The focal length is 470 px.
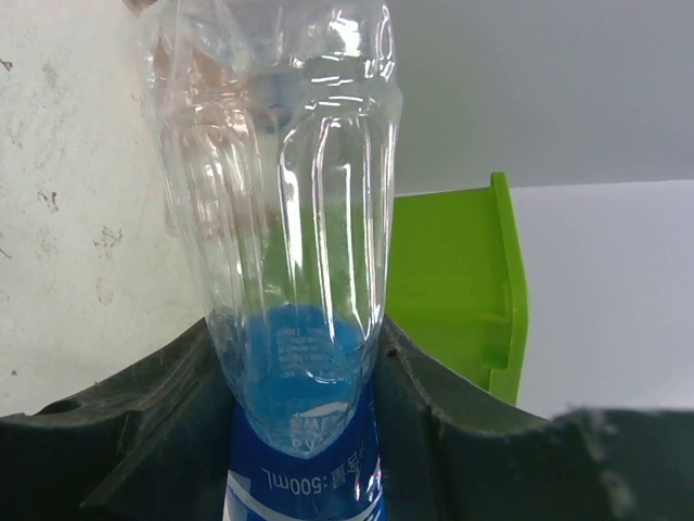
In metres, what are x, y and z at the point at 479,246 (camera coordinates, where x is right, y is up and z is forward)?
(0.173, 0.018, 0.626)

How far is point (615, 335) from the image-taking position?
840mm

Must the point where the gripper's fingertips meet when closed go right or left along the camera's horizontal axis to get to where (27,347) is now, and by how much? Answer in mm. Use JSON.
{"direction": "left", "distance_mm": 212}

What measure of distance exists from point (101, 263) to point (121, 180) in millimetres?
82

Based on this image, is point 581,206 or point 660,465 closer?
point 660,465

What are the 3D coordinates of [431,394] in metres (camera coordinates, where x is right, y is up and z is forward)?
(0.015, -0.023, 0.082)

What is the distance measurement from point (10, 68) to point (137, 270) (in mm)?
196

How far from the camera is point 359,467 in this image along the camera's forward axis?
11.3cm

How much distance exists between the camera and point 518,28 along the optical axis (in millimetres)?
621

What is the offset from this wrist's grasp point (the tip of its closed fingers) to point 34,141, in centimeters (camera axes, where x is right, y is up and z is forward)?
(-21.4, 10.5, 17.8)

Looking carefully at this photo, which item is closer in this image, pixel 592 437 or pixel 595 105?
pixel 592 437

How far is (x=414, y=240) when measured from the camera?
66.7 cm

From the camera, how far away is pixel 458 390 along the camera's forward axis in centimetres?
8.5

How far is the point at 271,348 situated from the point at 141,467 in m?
0.054

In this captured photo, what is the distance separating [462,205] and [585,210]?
0.379 metres

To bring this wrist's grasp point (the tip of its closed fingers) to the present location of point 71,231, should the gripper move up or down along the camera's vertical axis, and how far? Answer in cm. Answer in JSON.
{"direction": "up", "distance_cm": 4.2}

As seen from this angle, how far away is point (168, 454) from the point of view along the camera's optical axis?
7.5cm

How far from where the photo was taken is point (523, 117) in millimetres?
778

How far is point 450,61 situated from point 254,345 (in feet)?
2.144

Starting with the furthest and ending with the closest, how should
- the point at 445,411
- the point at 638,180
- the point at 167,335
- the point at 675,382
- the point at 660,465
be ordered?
the point at 638,180, the point at 675,382, the point at 167,335, the point at 445,411, the point at 660,465

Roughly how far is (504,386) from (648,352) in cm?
36.2

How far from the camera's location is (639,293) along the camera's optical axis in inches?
33.87

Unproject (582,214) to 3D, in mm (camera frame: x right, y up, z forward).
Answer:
(455, 89, 932)

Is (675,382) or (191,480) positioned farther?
(675,382)

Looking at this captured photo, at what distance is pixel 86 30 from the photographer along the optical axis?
381 millimetres

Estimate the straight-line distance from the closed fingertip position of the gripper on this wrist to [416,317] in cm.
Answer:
45.5

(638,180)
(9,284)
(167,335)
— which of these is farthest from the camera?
(638,180)
